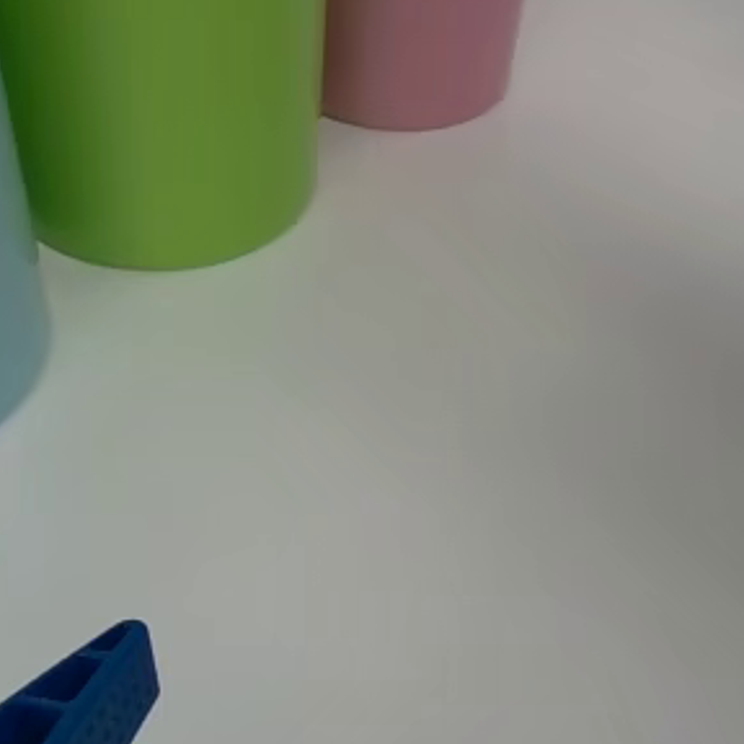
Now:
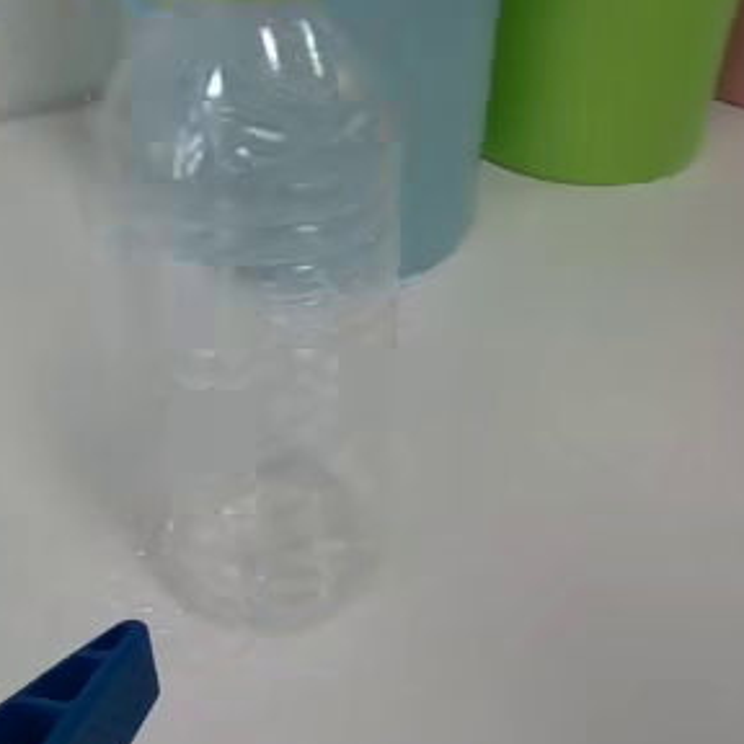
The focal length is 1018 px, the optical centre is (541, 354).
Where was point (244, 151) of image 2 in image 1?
out of view
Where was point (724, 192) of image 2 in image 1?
[345, 244]
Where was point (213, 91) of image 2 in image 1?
out of view
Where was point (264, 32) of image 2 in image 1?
out of view
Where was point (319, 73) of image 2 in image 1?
out of view
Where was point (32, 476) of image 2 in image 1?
out of view
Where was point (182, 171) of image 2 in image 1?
out of view
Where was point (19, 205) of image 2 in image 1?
out of view
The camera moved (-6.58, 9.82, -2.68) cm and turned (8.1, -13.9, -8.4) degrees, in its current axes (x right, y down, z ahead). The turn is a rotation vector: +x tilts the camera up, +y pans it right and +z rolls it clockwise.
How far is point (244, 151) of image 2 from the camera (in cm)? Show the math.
Match in image 1: out of view, so can't triangulate
Estimated depth ≈ 20.3 cm
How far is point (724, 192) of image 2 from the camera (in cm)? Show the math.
Match in image 1: (345, 244)
Lens distortion: small
With the camera's turn undone = (345, 244) rotated by (-8.1, 13.9, 8.4) degrees = (602, 380)
Shift in y = 380 − 192 = 188 px
Pixels from centre = 380 − 354 = 26 px
Depth = (focal length × move down − pixels from centre × move ahead) / shift = (1018 × 9.82 − 26 × (-2.68)) / 188 = (9996.76 − (-69.68)) / 188 = 10066.44 / 188 = 53.5 cm
